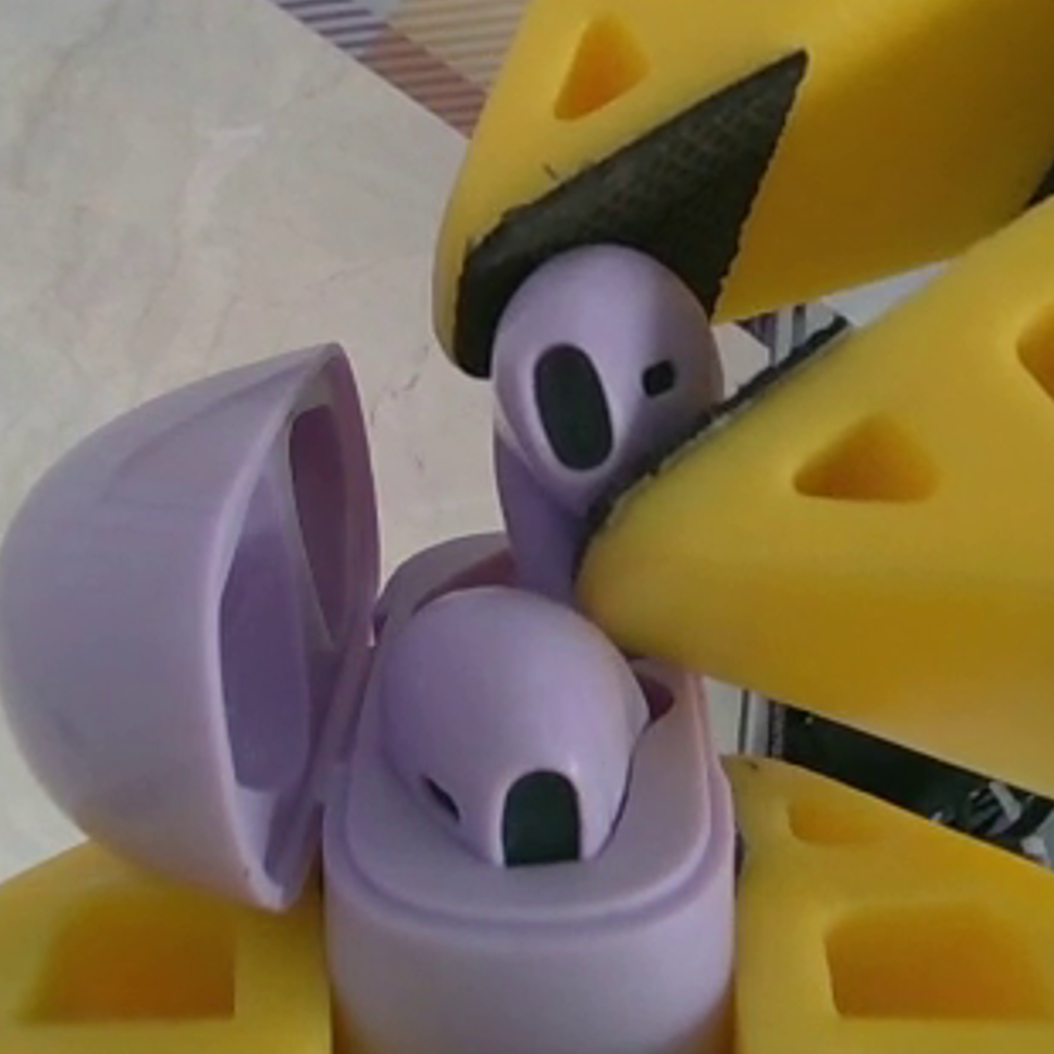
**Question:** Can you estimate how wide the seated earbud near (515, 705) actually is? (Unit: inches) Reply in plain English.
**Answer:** Edge to edge, the seated earbud near (515, 705) spans 0.6 in.

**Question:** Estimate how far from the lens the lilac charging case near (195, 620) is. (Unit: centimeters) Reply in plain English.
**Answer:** The z-distance from the camera to the lilac charging case near (195, 620) is 5.7 cm.

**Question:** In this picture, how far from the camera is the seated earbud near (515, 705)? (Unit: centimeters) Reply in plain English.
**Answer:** In this image, the depth of the seated earbud near (515, 705) is roughly 6.1 cm.

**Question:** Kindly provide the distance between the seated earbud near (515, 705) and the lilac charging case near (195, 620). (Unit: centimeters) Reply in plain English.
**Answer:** The straight-line distance between the seated earbud near (515, 705) and the lilac charging case near (195, 620) is 1.5 cm.

